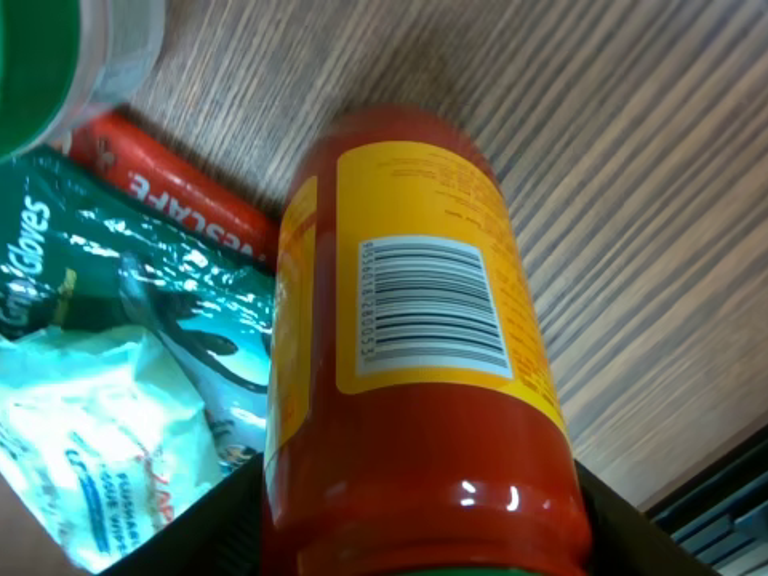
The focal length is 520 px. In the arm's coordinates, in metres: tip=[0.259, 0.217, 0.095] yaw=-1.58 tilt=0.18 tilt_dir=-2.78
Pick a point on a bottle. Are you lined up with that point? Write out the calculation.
Bottle: pixel (421, 471)
Spot straight below the gripper: (395, 213)
Offset right in the picture ~ 0.000 m
Offset up in the picture ~ 0.027 m (measured parallel to the ground, though from here the point appears below the landing spot)
Picture right, in the arm's axes = (cos(yaw), sin(yaw)) = (cos(-1.58), sin(-1.58)) = (-0.009, -1.000)
Picture up, in the arm's axes = (-sin(yaw), cos(yaw)) = (1.000, -0.009)
Move = offset right * picture right + offset up * picture up = 0.000 * (-0.009, -1.000) + 0.027 * (1.000, -0.009) = (0.027, 0.000) m
New position = tip + move = (0.259, 0.217) + (0.027, 0.000) = (0.286, 0.217) m
Distance to move = sqrt(0.027**2 + 0.000**2) = 0.027 m
Lined up (within 0.02 m)? 0.027 >= 0.02, so no
